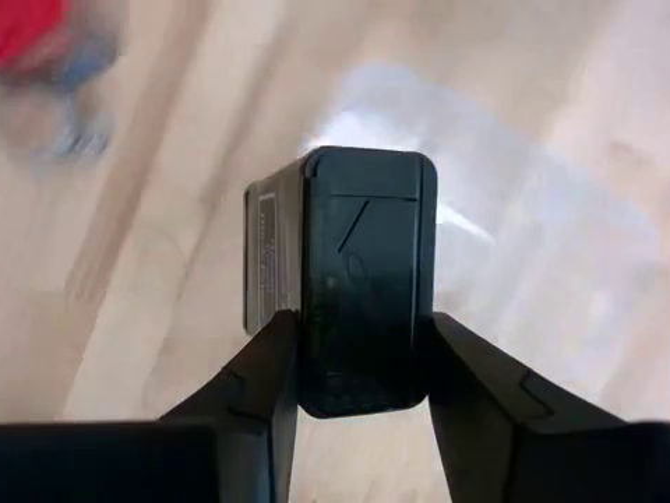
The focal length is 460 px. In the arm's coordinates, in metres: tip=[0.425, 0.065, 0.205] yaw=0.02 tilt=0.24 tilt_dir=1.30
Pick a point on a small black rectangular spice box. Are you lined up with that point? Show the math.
Small black rectangular spice box: pixel (353, 285)
Spot straight below the gripper: (366, 328)
Offset right in the image ≈ -0.005 m
Offset up in the image ≈ 0.013 m
Image right, in the arm's axes = (cos(yaw), sin(yaw)) = (cos(0.02), sin(0.02)) = (1.000, 0.020)
Image up, in the arm's axes = (-sin(yaw), cos(yaw)) = (-0.020, 1.000)
Move = offset right · image right + offset up · image up = -0.005 · (1.000, 0.020) + 0.013 · (-0.020, 1.000) = (-0.005, 0.013) m
Goal = tip + move = (0.425, 0.065) + (-0.005, 0.013) = (0.420, 0.078) m
Distance to move = √((-0.005)² + 0.013²) = 0.014 m
Lined up (within 0.02 m)? 0.014 < 0.02, so yes
